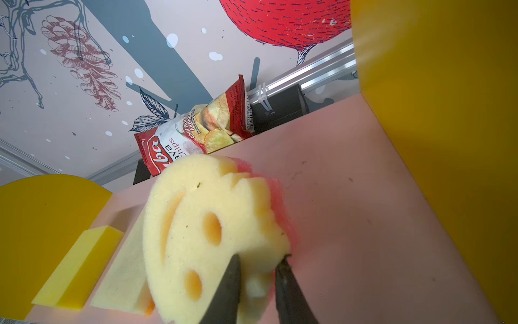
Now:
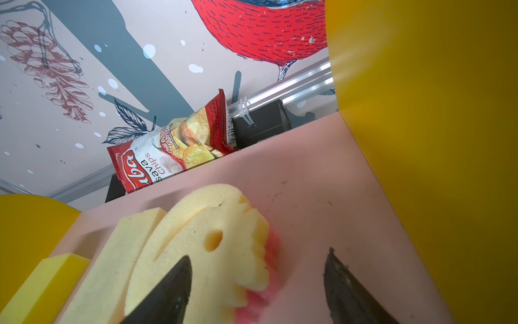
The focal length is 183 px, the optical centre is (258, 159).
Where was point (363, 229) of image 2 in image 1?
[385, 203]
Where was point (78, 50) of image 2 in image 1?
[108, 42]
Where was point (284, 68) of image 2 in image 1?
[303, 53]
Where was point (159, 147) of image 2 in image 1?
[182, 132]
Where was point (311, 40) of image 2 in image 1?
[332, 23]
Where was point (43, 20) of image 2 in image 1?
[78, 14]
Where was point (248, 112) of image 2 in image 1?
[267, 98]
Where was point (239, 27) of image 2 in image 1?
[258, 12]
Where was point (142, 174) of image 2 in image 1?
[166, 159]
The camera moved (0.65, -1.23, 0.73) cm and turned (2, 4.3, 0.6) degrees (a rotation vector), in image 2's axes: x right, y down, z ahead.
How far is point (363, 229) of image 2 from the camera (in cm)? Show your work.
Same point in image 1: (385, 203)
Lens distortion: small
Without the rotation = (385, 203) rotated by (-2, -4.3, -0.6) degrees = (367, 206)
Parallax in y = 206 − 229 = -23 px
Pixels from centre = 206 − 159 = 47 px
Depth = (focal length × move down − pixels from centre × move ahead) ÷ parallax = (183 × (-1.23) − 47 × 0.73) ÷ (-23) = (-225.09 − 34.31) ÷ (-23) = -259.4 ÷ (-23) = 11.3 cm
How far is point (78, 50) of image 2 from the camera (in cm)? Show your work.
Same point in image 1: (108, 42)
Lens distortion: small, but non-square pixels can throw off triangulation
Estimated depth ≈ 30.5 cm
